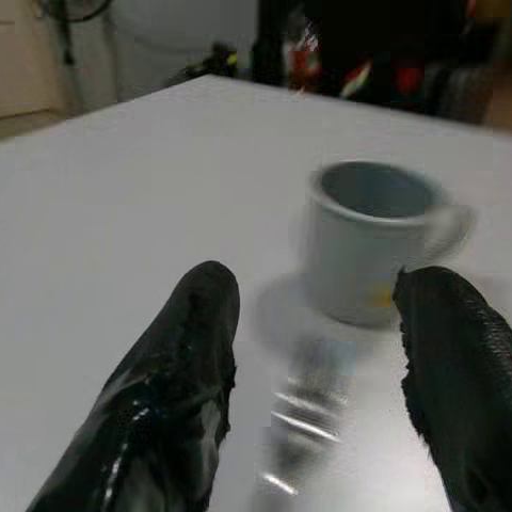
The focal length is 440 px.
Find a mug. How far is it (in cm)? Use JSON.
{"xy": [381, 221], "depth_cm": 22.7}
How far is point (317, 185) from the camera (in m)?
0.267
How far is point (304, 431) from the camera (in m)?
0.221
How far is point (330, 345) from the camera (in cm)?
26.8
